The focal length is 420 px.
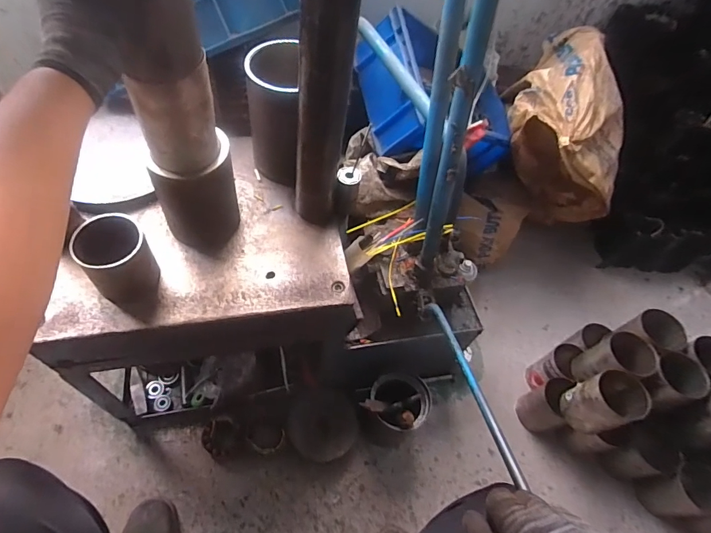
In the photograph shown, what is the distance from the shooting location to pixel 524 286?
1.221 metres

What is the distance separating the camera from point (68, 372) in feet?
1.979

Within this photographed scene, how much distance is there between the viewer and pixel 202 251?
61.8cm

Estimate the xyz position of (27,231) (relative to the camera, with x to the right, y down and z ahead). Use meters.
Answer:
(-0.210, -0.022, 0.249)

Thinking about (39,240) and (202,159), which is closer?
(39,240)

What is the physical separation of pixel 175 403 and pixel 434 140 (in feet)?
2.503

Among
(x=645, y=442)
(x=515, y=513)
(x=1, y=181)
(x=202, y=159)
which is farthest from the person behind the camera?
(x=645, y=442)

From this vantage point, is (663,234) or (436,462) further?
(663,234)

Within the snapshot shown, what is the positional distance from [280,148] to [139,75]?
0.268m

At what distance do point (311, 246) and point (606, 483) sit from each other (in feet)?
2.823

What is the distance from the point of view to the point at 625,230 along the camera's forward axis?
1266 millimetres

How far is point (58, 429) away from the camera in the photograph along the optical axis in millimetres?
839

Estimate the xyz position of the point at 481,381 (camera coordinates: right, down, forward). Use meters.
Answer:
(0.300, 0.277, 1.033)

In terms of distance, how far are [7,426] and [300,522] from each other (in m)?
0.644

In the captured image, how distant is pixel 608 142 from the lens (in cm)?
99.4

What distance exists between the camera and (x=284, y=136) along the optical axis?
631mm

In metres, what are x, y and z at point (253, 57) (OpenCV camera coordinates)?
(-0.154, -0.313, 0.610)

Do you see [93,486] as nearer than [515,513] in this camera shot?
No

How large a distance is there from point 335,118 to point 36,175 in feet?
1.197

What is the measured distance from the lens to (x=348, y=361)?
0.915 m

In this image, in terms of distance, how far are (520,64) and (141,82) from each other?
46.42 inches

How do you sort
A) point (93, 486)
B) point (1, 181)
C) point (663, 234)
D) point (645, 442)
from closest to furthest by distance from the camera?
point (1, 181), point (93, 486), point (645, 442), point (663, 234)

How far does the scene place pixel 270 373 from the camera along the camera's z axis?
0.900 metres
